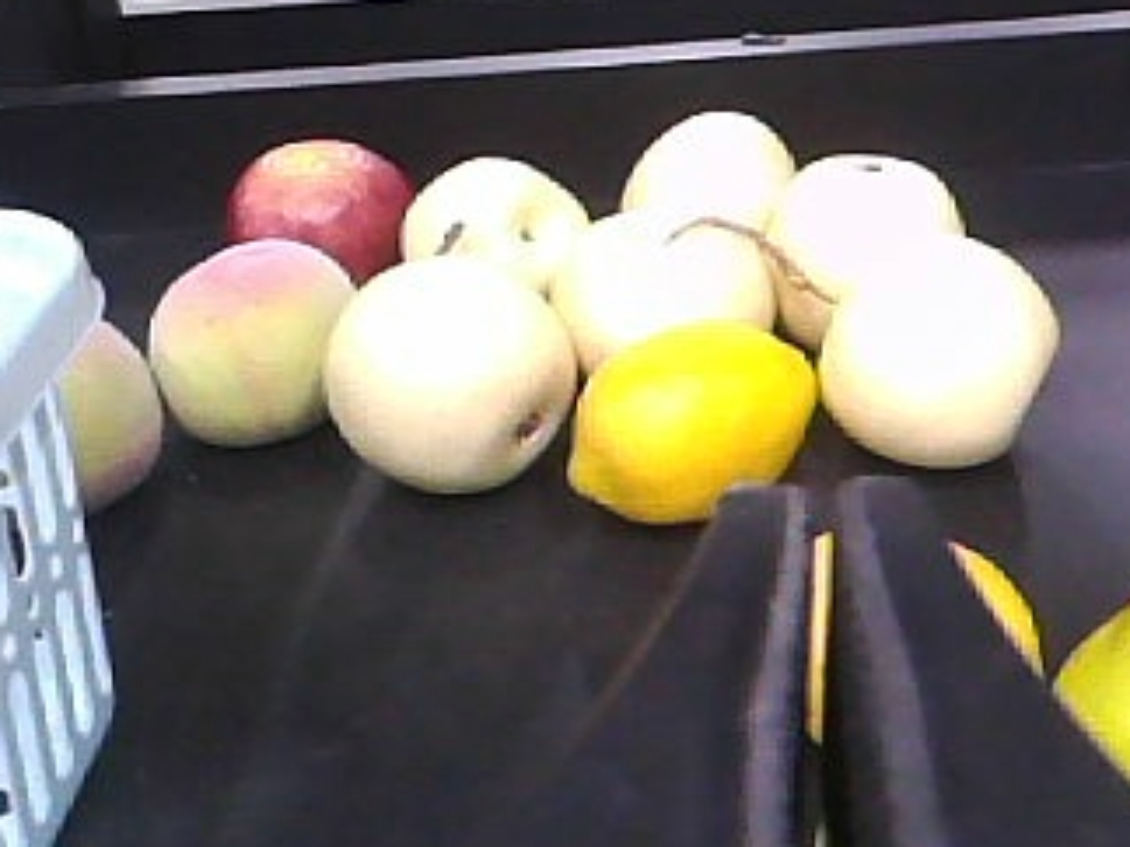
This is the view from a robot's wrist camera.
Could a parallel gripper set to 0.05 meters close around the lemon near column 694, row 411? nope
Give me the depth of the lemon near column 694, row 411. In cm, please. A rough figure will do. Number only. 58
